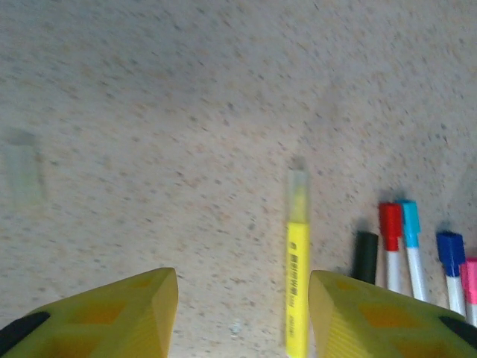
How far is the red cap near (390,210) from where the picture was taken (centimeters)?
Somewhere near 20.7 cm.
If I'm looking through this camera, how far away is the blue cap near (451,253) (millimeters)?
Roughly 216 mm.
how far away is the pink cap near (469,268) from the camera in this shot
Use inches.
About 8.8 in.
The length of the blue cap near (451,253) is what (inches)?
It's 1.3 in long.
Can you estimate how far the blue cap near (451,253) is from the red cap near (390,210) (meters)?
They're about 0.062 m apart.
